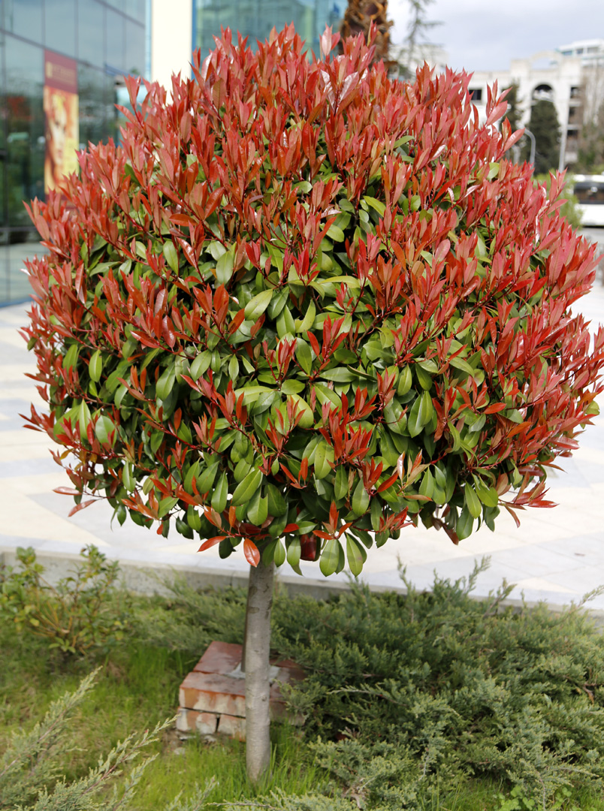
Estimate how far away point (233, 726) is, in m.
3.391
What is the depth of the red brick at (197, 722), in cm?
340.6
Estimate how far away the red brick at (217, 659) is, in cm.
366.6
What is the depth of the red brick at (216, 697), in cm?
337.9
